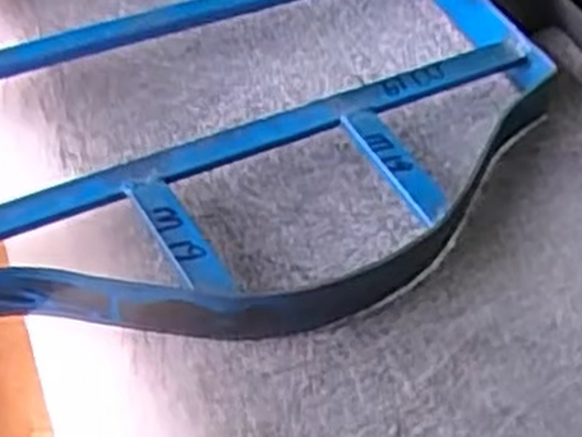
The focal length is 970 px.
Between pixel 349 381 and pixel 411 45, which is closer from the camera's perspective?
pixel 349 381

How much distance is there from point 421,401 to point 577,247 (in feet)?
0.453

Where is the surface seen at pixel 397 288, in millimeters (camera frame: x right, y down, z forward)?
(52, 34, 489)

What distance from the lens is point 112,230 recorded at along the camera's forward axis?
1.652 ft

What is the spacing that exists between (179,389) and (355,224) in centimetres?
14.0

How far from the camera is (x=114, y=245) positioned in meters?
0.500

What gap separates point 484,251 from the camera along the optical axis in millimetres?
517

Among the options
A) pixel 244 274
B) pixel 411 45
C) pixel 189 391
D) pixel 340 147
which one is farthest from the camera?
pixel 411 45

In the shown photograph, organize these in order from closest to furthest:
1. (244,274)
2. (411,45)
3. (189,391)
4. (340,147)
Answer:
(189,391) < (244,274) < (340,147) < (411,45)

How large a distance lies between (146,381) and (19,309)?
0.233 ft

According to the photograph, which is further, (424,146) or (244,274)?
(424,146)

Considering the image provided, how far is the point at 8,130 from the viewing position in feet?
1.816

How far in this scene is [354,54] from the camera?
2.057 feet

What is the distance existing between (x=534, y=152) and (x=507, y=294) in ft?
0.379

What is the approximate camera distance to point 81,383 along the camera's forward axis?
44.5 centimetres

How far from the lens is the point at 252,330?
1.476ft

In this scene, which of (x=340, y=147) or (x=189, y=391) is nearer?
(x=189, y=391)

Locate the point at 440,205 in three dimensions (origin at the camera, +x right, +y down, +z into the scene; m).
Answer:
(0.074, -0.007, 0.491)

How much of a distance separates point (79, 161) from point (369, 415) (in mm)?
223

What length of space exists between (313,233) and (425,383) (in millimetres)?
105

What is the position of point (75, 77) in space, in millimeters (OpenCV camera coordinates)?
(-132, -87, 586)

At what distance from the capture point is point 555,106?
59.6 cm

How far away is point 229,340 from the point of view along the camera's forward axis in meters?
0.458
